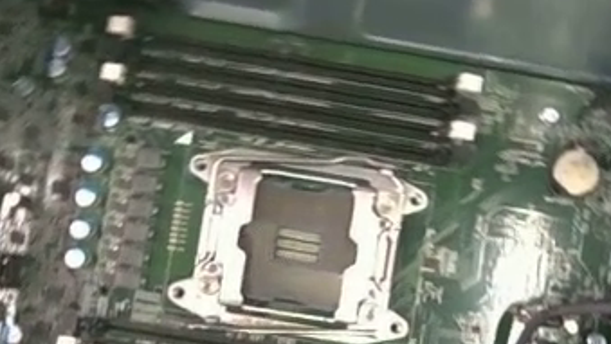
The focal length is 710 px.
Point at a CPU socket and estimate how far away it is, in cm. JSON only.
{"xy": [300, 231], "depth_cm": 30.4}
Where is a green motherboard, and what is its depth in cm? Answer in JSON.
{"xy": [116, 125], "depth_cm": 30.5}
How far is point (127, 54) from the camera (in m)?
0.296
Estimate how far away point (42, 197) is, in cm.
30.7
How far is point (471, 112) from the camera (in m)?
0.297
